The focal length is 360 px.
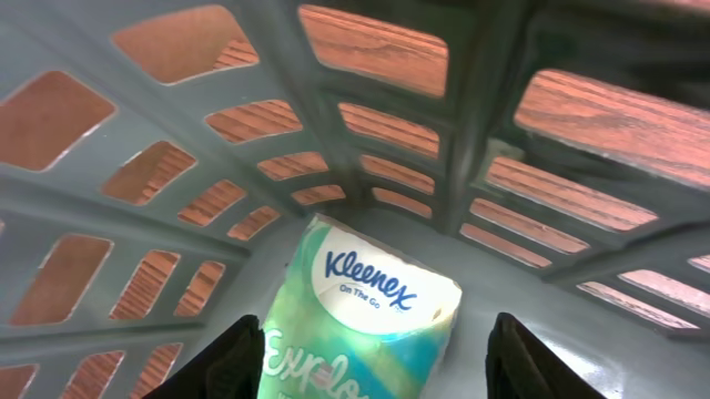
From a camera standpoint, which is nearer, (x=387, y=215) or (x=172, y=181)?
(x=172, y=181)

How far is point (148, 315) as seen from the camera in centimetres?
10.8

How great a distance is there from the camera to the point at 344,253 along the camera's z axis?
114mm

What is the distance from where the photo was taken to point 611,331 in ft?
0.364

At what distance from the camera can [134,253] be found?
0.093 m

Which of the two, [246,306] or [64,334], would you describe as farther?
[246,306]

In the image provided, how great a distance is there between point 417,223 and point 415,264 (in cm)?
2.2

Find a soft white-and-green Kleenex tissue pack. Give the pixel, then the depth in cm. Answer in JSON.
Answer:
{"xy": [361, 316], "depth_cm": 10.7}

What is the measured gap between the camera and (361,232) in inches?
5.25

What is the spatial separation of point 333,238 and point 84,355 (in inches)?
2.92

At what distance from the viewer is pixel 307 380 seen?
0.106 metres

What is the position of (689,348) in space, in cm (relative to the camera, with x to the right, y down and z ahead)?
(9.5, 4.2, 10.2)

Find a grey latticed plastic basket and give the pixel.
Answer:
(272, 55)

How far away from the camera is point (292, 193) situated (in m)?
0.123

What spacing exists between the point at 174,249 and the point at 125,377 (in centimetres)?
4.6

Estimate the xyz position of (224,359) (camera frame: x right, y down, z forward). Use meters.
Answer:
(-0.026, 0.032, 0.072)

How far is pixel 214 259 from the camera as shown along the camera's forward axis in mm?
123

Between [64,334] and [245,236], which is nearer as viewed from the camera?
[64,334]
